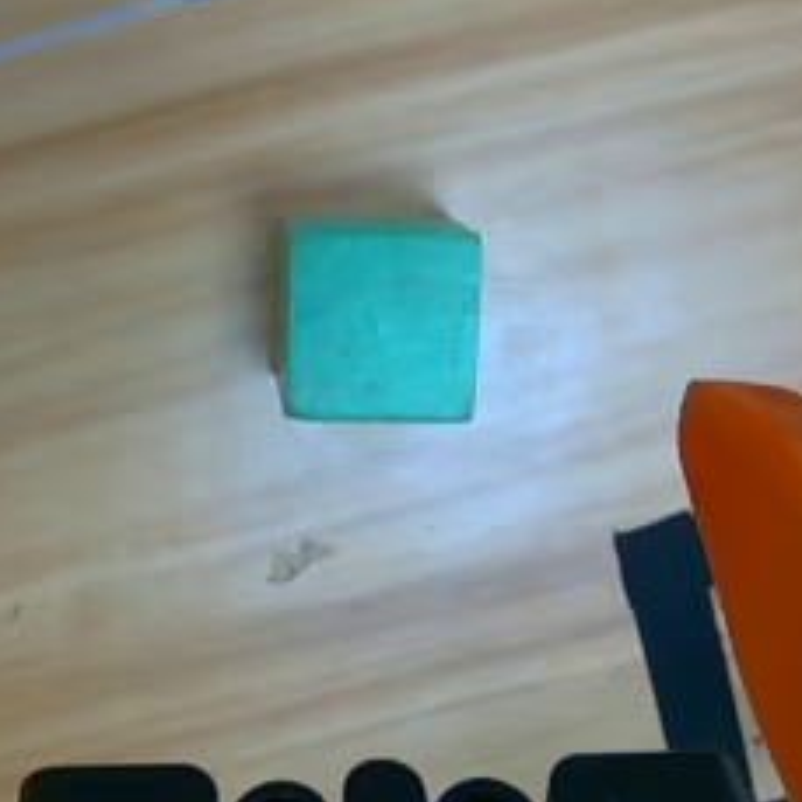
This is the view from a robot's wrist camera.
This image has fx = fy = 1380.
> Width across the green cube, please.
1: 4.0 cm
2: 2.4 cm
1
